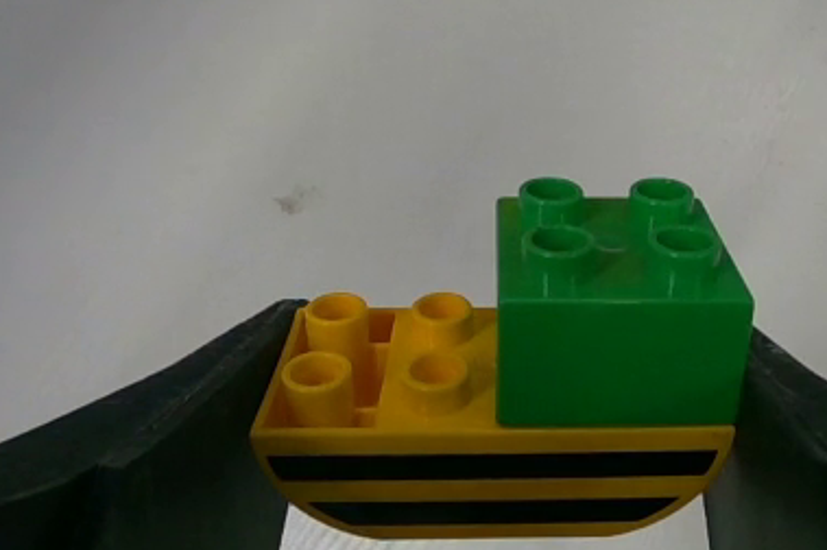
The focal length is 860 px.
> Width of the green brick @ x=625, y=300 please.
I'd estimate 0.031 m.
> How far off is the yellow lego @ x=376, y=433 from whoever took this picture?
Estimated at 0.107 m.
